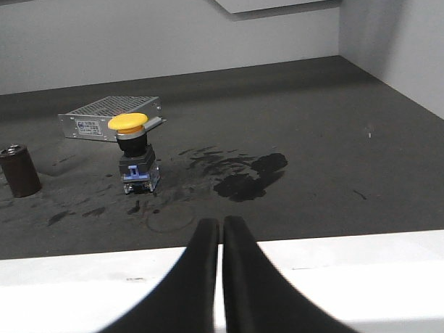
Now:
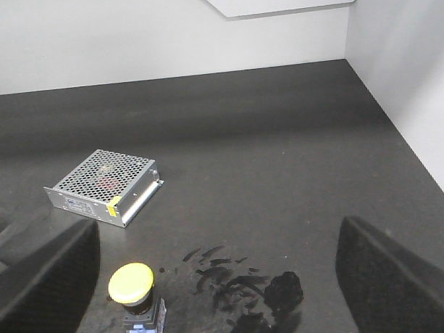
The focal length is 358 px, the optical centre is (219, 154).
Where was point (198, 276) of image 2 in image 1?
[192, 160]
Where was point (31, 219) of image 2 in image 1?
[43, 144]
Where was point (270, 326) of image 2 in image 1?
[254, 179]
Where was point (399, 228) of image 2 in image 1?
[380, 126]
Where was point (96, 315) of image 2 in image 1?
[95, 184]
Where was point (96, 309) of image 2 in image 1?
[96, 181]
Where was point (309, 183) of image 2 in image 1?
[300, 112]
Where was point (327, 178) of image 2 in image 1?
[316, 109]
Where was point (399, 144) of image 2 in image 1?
[385, 89]
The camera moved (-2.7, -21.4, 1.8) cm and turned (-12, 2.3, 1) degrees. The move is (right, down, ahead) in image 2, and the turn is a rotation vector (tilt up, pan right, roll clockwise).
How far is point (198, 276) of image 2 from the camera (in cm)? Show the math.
Match in image 1: (192, 160)
Lens distortion: small
With the camera's turn undone = (192, 160) rotated by (12, -2.3, -1) degrees = (176, 85)
Shift in y = 85 − 276 = -191 px
Pixels from centre = 85 − 154 = -69 px
Depth = (focal length × move down − pixels from centre × move ahead) / shift = (358 × (-21.4) − (-69) × 1.8) / (-191) = (-7661.2 − (-124.2)) / (-191) = -7537 / (-191) = 39.5 cm
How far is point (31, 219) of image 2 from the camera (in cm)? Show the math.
Match in image 1: (43, 144)
Lens distortion: small
With the camera's turn undone = (43, 144) rotated by (12, -2.3, -1) degrees = (19, 70)
Shift in y = 70 − 219 = -149 px
Pixels from centre = 70 − 154 = -84 px
Depth = (focal length × move down − pixels from centre × move ahead) / shift = (358 × (-21.4) − (-84) × 1.8) / (-149) = (-7661.2 − (-151.2)) / (-149) = -7510 / (-149) = 50.4 cm
